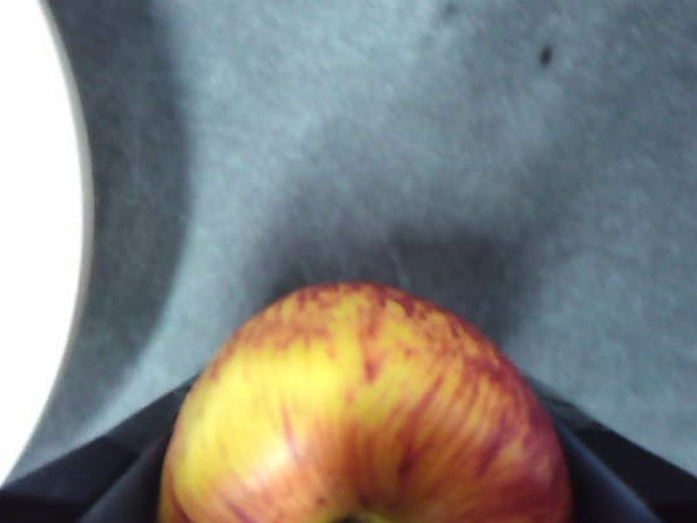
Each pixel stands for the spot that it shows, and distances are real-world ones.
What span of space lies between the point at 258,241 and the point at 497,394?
8.0 centimetres

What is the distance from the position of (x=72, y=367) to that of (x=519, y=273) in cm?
11.6

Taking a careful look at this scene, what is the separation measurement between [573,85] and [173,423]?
114 mm

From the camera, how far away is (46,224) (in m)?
0.130

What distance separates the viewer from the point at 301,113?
5.52 inches

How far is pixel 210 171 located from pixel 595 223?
0.094 meters

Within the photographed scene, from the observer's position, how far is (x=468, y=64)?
13.7 centimetres

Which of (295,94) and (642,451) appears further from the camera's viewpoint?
(295,94)

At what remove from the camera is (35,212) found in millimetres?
132

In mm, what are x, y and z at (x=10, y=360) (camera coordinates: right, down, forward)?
(-77, 23, 135)

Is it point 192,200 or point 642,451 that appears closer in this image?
point 642,451

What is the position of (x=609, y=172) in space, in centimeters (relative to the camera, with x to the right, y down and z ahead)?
(6.2, -2.1, 13.7)

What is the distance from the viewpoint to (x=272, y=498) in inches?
2.97

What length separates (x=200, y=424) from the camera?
8.3cm

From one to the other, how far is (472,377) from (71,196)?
91mm

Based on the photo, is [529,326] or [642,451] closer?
[642,451]

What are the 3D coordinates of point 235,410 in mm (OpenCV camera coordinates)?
(-15, 20, 79)

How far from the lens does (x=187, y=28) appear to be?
14.0 cm

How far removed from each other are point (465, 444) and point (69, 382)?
11.4cm

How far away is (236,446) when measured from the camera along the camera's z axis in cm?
7.7

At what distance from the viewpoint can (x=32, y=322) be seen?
0.432ft
